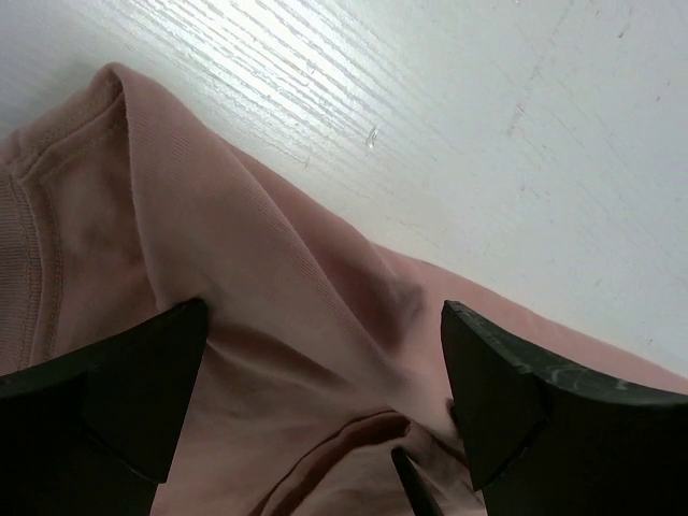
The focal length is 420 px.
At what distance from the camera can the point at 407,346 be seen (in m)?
0.17

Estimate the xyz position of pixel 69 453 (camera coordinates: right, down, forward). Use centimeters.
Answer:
(-4.8, 3.5, 7.5)

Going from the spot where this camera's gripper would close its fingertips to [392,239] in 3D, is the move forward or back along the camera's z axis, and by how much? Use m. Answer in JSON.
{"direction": "forward", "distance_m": 0.022}

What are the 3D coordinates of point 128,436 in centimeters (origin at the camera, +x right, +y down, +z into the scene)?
(-4.8, 4.0, 9.6)

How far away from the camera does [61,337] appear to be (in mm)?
134

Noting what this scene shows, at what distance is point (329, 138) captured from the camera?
146 millimetres

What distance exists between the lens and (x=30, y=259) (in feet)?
0.41

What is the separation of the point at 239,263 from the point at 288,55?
6.7 cm

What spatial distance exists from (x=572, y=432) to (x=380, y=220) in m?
0.11

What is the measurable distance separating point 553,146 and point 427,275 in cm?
8.0

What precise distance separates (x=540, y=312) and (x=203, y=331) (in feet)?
0.57

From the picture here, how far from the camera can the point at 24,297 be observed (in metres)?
0.13

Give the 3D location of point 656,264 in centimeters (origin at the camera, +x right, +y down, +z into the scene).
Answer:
(19.1, 0.2, 24.9)

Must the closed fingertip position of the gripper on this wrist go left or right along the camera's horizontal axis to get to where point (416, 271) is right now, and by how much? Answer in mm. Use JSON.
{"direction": "right", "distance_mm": 39}

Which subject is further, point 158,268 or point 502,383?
point 158,268

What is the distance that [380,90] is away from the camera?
0.479 ft

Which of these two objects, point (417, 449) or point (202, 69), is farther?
point (417, 449)

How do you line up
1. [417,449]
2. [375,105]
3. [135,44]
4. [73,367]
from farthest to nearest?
[417,449] → [375,105] → [135,44] → [73,367]

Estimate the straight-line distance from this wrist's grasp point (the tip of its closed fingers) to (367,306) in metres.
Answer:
0.02

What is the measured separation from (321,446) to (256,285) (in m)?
0.09

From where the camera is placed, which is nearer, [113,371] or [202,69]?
[113,371]

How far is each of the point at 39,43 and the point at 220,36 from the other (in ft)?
0.15

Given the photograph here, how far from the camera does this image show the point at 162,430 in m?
0.11

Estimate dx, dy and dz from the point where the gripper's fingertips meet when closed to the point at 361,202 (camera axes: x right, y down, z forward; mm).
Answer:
(15, -39, 11)

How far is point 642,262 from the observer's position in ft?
0.80

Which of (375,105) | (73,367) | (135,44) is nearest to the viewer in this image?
(73,367)

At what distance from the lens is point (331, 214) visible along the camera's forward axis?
14.9 cm
